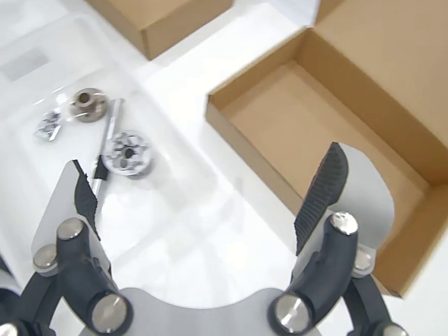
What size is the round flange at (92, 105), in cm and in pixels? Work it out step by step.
Real size ~ 5.4 cm
Edge pixels: (69, 105), (108, 105)
Apparent size = 108 - 69 = 39 px
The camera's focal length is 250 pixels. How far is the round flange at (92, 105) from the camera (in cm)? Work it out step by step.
Distance from the camera = focal length * real size / apparent size = 250 * 5.4 / 39 = 34.6 cm
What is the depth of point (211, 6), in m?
0.416
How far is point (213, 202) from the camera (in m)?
0.327
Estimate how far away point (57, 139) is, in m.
0.340
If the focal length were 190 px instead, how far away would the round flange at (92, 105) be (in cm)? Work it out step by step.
Distance from the camera = focal length * real size / apparent size = 190 * 5.4 / 39 = 26.3 cm
